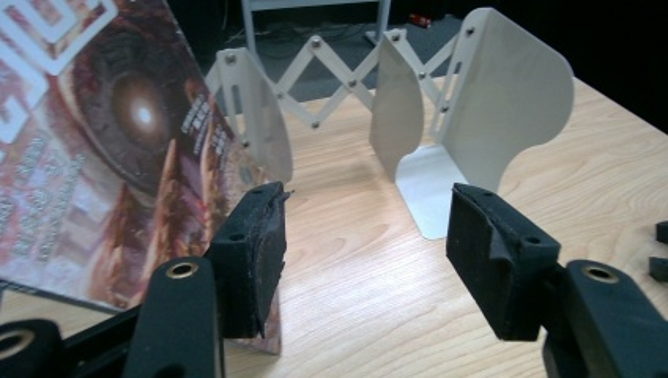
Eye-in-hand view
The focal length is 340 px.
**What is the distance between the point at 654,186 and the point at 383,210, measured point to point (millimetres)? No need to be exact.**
346 mm

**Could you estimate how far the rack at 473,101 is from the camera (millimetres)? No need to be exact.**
372 mm

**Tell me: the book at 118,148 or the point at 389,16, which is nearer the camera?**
the book at 118,148

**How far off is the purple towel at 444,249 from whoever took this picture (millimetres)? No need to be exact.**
not found

